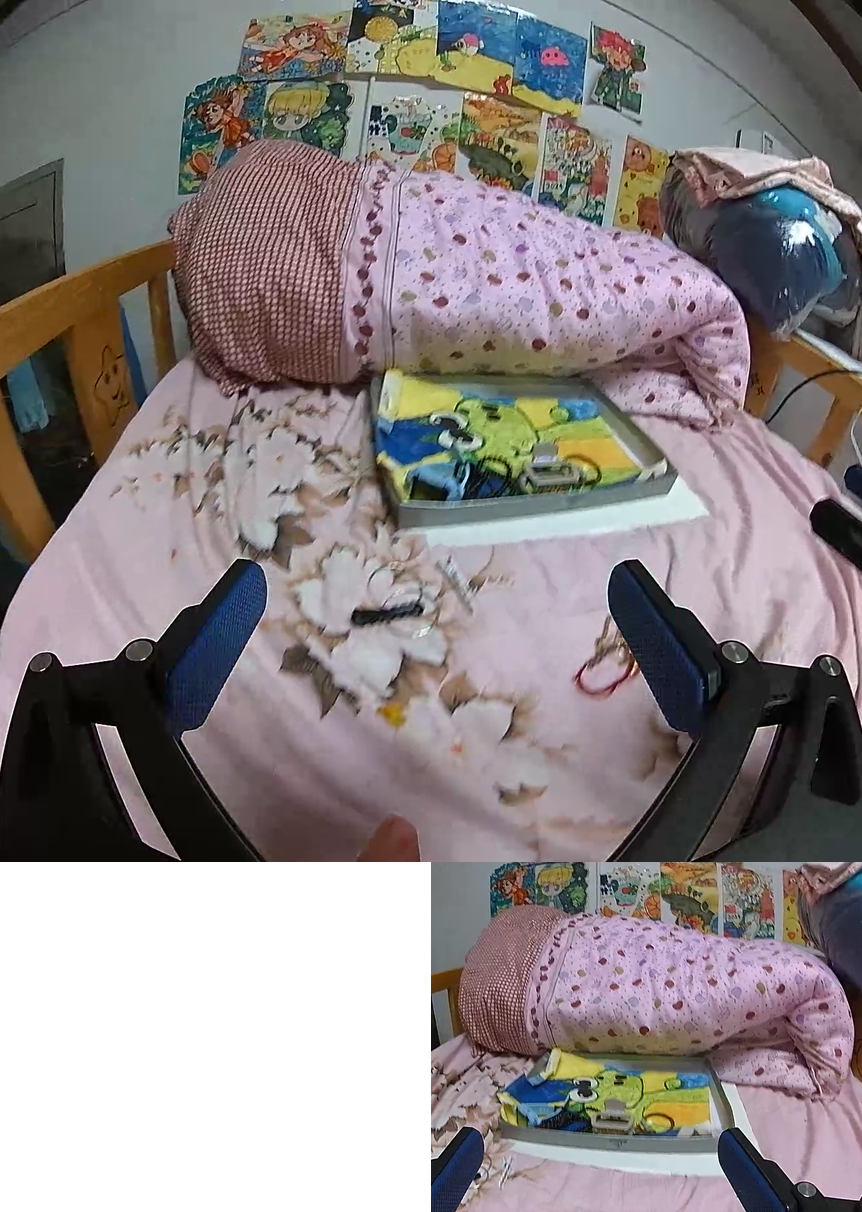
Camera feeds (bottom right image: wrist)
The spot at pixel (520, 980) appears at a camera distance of 0.564 m.
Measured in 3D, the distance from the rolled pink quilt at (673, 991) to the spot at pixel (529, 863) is 1.076 m.
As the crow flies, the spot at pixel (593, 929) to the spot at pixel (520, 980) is 0.217 m.
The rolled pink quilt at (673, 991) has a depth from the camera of 0.509 m.
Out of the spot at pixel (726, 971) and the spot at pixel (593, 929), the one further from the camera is the spot at pixel (593, 929).
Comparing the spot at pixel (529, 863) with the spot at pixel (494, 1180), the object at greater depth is the spot at pixel (529, 863).
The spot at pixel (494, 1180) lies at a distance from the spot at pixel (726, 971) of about 0.506 m.
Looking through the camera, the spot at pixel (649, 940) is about 0.607 m away.
